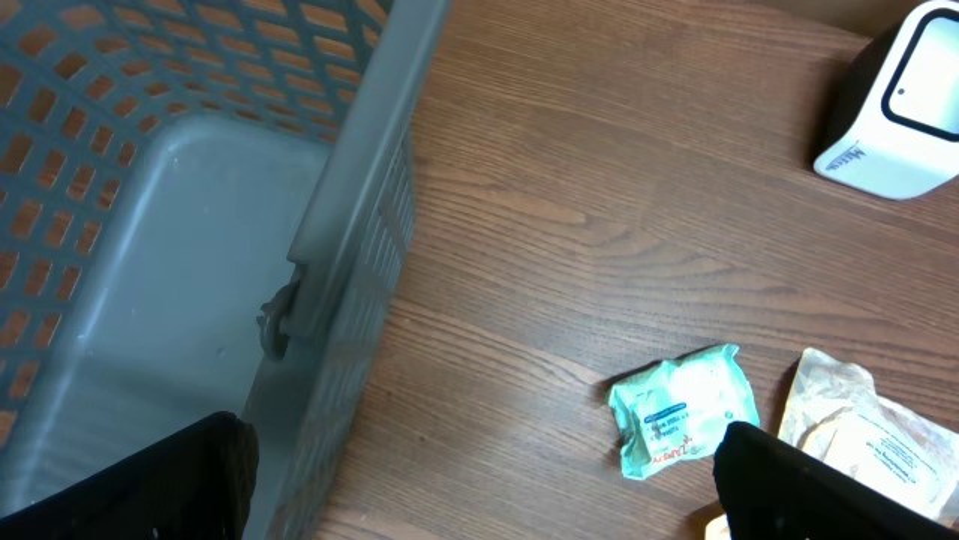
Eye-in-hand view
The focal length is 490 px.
How far apart sideways are the gripper tips and the grey basket at (204, 114), and in what direction? (Unit: metres) Answer: left: 0.227 meters
How much up-down offset separates the grey basket at (204, 114) from the TCP's approach line in the tool frame? (Unit: metres) Answer: up: 0.013 meters
Relative to my fingertips, how far to the side is the packet at (678, 404)? (Unit: metres) Answer: right: 0.149 meters
